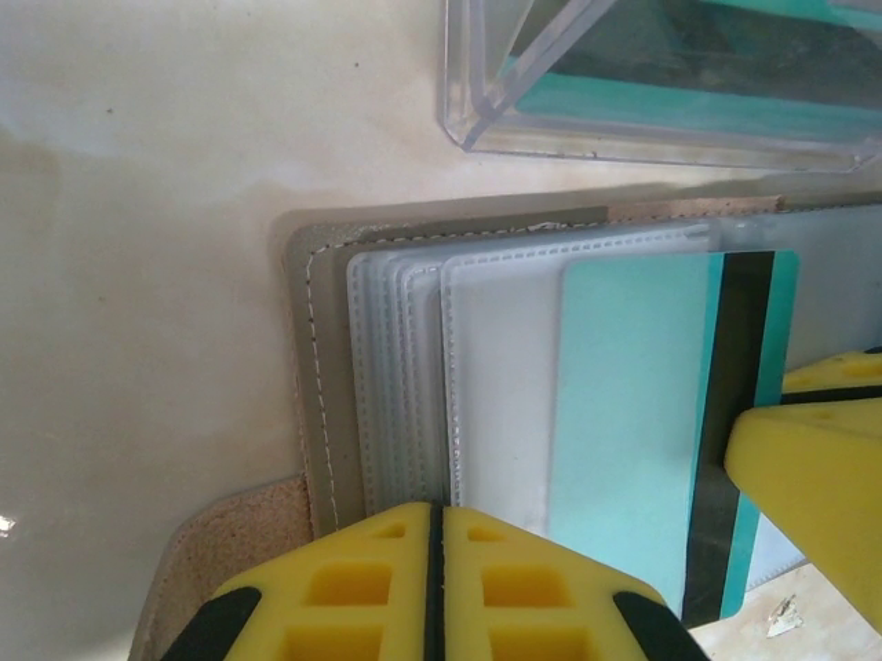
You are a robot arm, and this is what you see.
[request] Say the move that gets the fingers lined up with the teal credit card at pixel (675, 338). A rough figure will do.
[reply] Translate 45 mm to the right and 27 mm up.
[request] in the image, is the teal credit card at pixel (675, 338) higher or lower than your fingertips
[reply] In the image, the teal credit card at pixel (675, 338) appears higher than the fingertips.
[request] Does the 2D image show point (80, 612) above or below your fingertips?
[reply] In the 2D image, point (80, 612) is below the fingertips.
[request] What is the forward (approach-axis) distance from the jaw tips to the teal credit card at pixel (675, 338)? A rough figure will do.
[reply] Estimated 22 mm.
